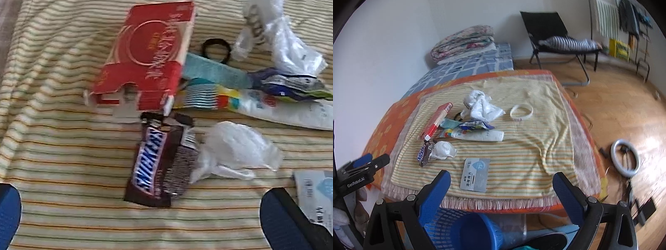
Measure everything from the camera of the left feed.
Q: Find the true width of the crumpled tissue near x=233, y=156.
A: 4.6 cm
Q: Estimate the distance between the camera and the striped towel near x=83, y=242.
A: 22.8 cm
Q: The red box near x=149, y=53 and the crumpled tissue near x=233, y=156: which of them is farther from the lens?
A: the red box
